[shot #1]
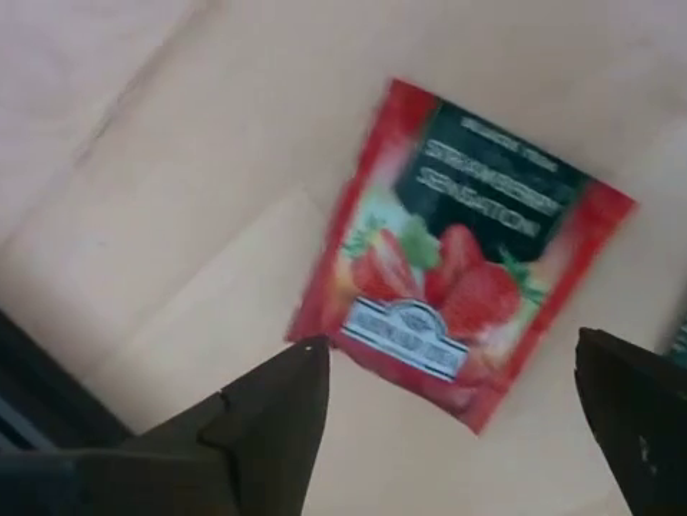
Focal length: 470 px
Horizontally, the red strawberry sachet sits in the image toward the right.
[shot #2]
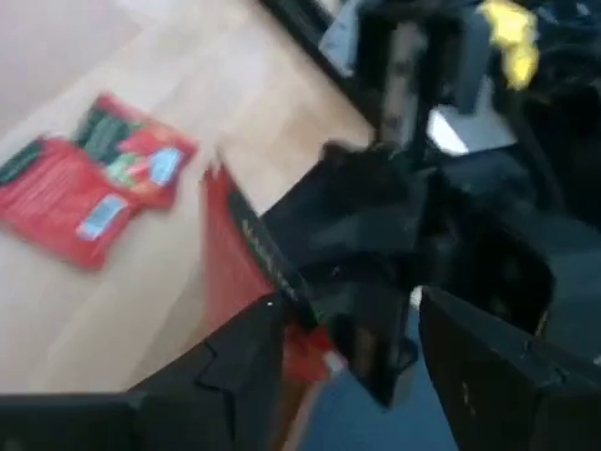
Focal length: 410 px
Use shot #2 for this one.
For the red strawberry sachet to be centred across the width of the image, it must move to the right.
